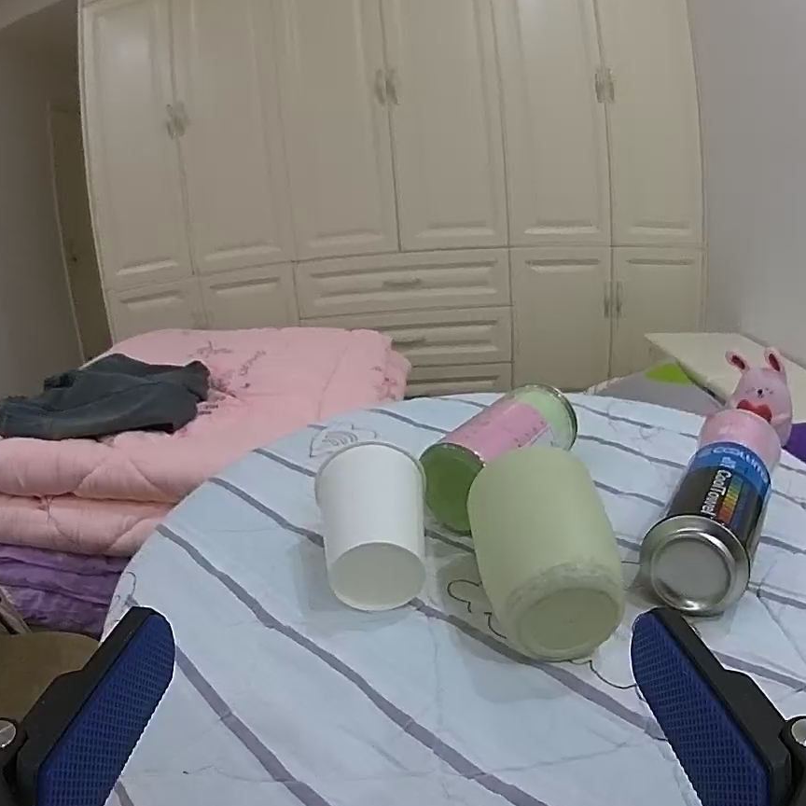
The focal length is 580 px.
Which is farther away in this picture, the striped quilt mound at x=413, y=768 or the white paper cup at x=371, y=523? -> The white paper cup
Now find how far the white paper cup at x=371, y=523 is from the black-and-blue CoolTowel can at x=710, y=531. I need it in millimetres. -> Roughly 177mm
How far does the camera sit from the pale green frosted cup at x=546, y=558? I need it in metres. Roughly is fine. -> Roughly 0.25m
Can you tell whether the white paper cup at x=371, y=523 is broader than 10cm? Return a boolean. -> False
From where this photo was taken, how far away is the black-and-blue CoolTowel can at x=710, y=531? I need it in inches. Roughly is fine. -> Roughly 10in
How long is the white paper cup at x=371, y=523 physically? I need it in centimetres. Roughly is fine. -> Roughly 10cm
